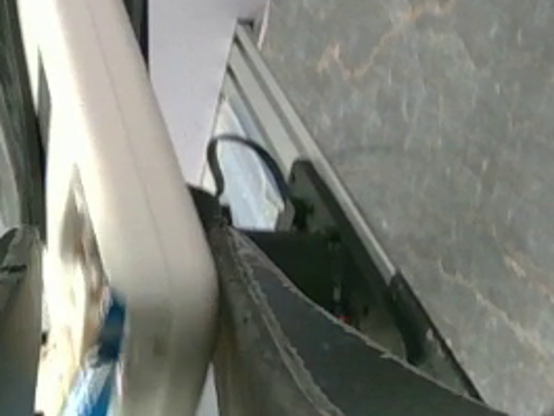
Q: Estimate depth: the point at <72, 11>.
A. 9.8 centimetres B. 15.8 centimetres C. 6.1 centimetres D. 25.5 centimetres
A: B
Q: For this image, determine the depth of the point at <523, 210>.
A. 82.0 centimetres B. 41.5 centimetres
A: B
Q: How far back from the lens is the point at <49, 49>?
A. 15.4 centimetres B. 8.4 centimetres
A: A
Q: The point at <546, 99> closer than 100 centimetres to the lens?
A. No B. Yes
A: B
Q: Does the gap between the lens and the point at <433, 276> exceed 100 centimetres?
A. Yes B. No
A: B
